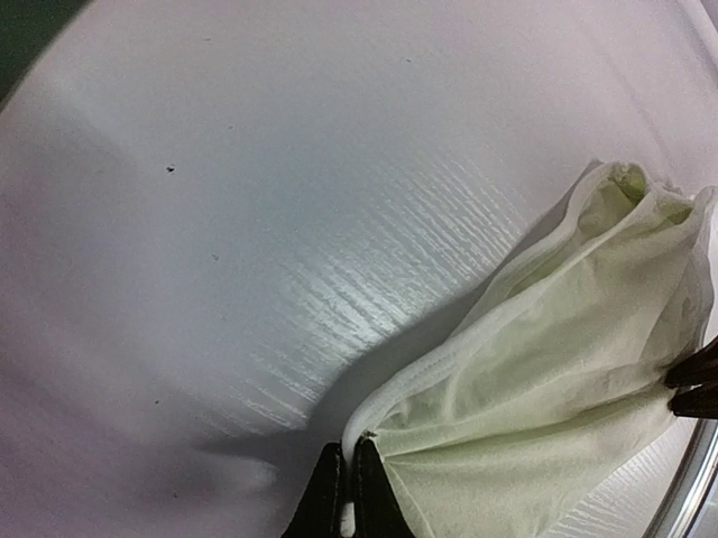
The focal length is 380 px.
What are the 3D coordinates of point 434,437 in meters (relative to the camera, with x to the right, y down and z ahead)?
(0.026, 0.053, 0.104)

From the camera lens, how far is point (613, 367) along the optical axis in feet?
0.417

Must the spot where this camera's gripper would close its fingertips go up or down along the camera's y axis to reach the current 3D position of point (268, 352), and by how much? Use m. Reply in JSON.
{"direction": "up", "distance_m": 0.030}

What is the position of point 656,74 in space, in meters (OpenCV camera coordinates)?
(0.205, -0.125, 0.174)

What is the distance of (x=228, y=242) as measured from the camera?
9.1 centimetres

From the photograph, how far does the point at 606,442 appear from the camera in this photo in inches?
5.05

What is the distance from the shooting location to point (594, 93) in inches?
5.60

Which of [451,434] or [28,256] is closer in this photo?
[28,256]

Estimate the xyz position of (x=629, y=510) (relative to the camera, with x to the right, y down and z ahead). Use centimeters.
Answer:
(17.2, 15.2, 15.4)

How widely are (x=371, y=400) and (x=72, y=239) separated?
0.089m

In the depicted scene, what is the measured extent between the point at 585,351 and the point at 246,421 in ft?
0.392

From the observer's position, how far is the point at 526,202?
0.122 meters

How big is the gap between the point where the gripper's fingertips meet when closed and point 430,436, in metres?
0.027

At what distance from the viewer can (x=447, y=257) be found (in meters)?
0.110

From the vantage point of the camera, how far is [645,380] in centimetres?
13.4

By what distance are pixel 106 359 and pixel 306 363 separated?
0.052 meters

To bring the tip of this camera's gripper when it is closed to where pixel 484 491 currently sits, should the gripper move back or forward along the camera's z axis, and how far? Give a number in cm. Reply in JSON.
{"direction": "forward", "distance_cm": 1.8}

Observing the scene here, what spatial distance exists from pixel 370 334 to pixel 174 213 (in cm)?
6.0

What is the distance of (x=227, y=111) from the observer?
9.1 cm

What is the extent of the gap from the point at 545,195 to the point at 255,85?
0.105 metres

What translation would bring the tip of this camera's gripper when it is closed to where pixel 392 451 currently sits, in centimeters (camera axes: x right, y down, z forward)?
(1.3, 0.2, 0.8)

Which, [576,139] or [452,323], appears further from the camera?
[576,139]

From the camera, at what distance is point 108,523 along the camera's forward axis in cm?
7.5

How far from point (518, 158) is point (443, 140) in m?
0.032

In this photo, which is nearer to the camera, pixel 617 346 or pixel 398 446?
pixel 398 446
